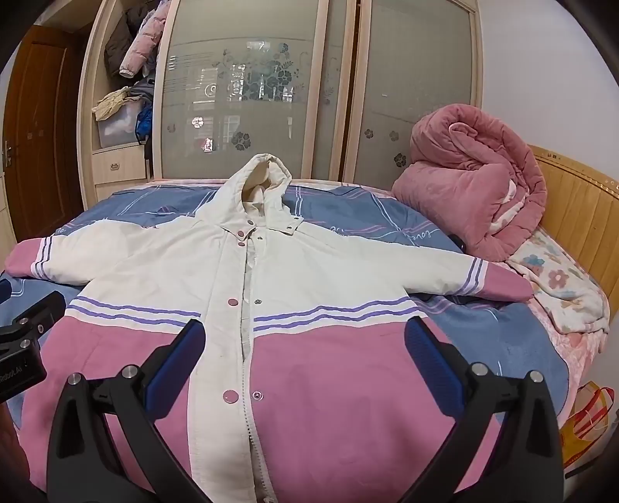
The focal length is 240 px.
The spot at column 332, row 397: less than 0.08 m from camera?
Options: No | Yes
No
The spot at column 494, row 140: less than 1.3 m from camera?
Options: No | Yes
Yes
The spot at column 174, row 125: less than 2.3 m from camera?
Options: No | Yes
Yes
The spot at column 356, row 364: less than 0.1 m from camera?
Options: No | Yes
No
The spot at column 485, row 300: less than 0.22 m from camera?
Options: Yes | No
No
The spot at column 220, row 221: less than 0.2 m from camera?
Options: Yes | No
No
